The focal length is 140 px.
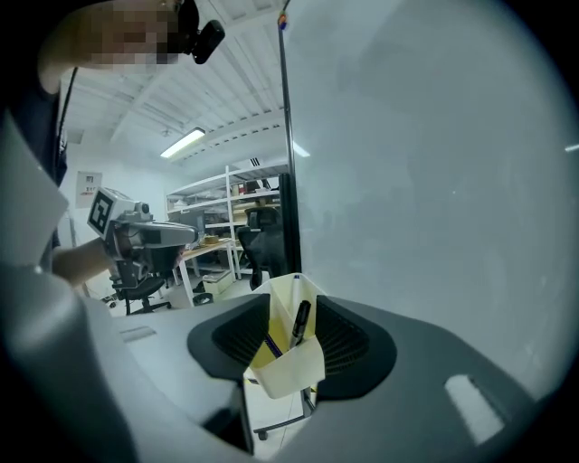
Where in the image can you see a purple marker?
(271,346)

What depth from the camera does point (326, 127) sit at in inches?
5.38

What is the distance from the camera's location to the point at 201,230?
5.357 feet

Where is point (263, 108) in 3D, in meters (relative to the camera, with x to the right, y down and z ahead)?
(-0.450, -1.987, 1.776)

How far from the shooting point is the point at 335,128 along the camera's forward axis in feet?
0.41

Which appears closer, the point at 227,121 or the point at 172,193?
the point at 227,121

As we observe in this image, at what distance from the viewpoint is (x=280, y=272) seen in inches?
42.91

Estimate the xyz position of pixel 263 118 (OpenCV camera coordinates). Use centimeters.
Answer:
(-46.9, -190.4, 192.7)

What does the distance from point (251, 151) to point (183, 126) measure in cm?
139.9

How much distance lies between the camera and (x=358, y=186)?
0.12m

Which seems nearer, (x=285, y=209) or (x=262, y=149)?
(x=285, y=209)

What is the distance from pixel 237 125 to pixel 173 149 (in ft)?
3.98

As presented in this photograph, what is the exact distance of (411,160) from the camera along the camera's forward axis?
7.2 cm

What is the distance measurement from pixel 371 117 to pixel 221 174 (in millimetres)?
3957

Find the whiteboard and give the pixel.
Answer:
(434,181)

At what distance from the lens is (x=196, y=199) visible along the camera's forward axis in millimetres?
3044

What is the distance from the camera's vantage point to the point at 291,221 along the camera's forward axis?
9.10 inches

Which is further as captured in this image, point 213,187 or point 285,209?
point 213,187

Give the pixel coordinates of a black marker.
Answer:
(300, 322)

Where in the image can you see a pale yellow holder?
(285, 367)

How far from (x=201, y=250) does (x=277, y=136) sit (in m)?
2.42
